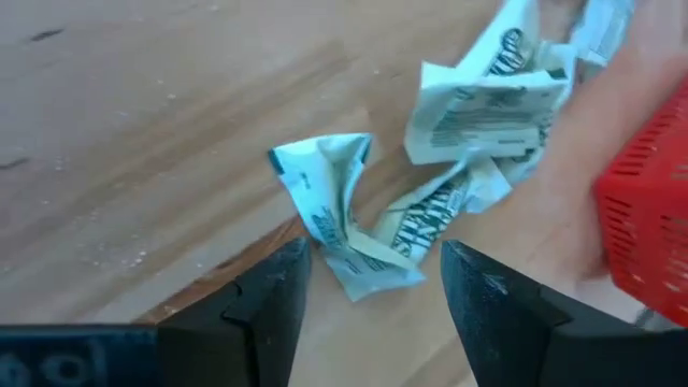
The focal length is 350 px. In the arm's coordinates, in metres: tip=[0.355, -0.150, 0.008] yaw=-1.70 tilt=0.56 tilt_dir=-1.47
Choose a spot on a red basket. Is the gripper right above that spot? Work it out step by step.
Red basket: pixel (641, 187)
Going straight down, the gripper lands at: (378, 257)
Gap right in the picture: about 0.138 m
Gap up in the picture: about 0.011 m
Picture right, in the arm's axes = (cos(yaw), sin(yaw)) = (cos(-1.70), sin(-1.70)) = (-0.129, -0.992)
Picture up, in the arm's axes = (-sin(yaw), cos(yaw)) = (0.992, -0.129)
Move = gap right * picture right + gap up * picture up = 0.138 * (-0.129, -0.992) + 0.011 * (0.992, -0.129) = (-0.007, -0.138) m
Target = tip + move = (0.355, -0.150) + (-0.007, -0.138) = (0.348, -0.288) m
Length of the move = sqrt((-0.007)^2 + (-0.138)^2) = 0.138 m
Lined up (within 0.02 m)? 0.138 >= 0.02, so no
